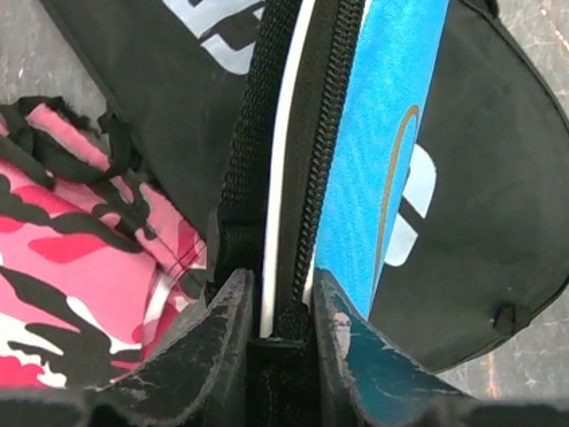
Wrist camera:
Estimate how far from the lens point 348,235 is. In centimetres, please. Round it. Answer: 15 centimetres
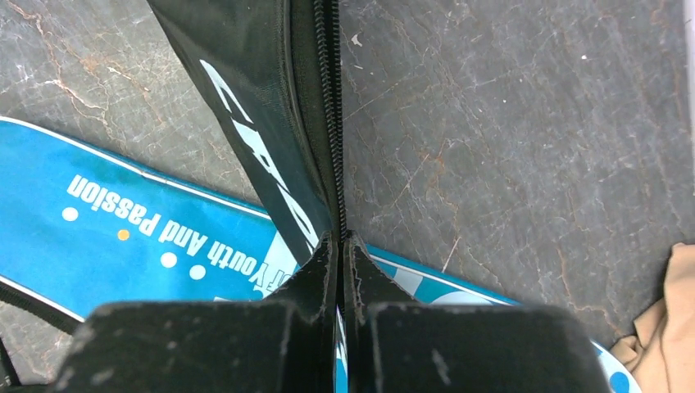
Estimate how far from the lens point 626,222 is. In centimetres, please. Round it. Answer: 39 centimetres
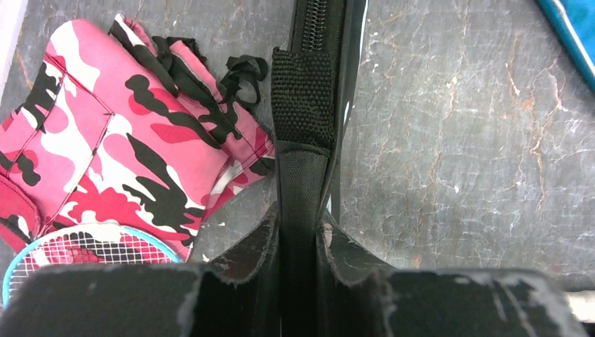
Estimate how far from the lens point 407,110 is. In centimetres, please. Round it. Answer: 31 centimetres
